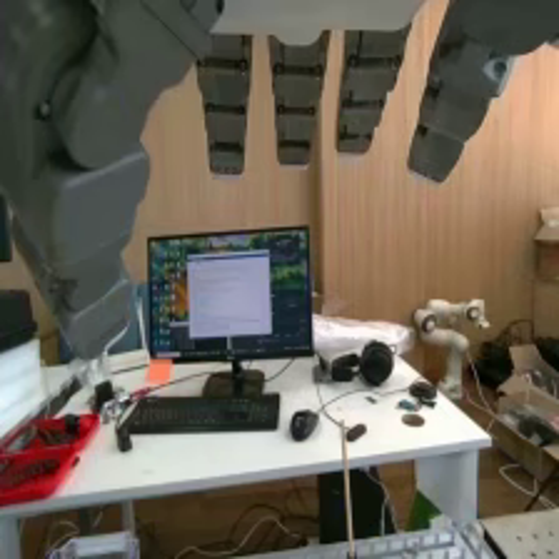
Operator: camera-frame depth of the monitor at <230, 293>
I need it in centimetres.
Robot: I'd estimate 112.8 centimetres.
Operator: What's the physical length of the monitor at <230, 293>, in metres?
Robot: 0.530 metres.
